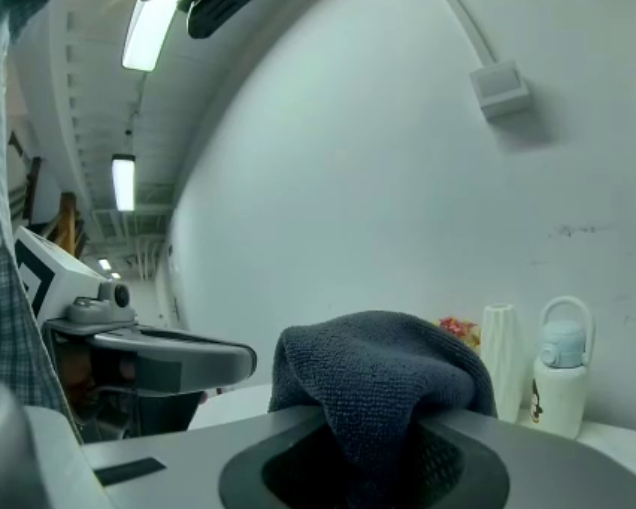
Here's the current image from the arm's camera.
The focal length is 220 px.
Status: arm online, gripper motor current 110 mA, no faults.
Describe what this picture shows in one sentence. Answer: A dark grey cloth is draped over the gripper in a white-walled room with ceiling lights, with a bottle and a white ribbed object on a white surface behind it.
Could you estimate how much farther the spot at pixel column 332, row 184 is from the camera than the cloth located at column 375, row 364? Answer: 1.8 ft.
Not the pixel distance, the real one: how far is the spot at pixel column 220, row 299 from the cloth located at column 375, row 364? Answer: 5.0 ft.
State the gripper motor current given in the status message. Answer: 110 mA
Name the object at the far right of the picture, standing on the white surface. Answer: It is a white bottle with a light blue lid and a carrying loop.
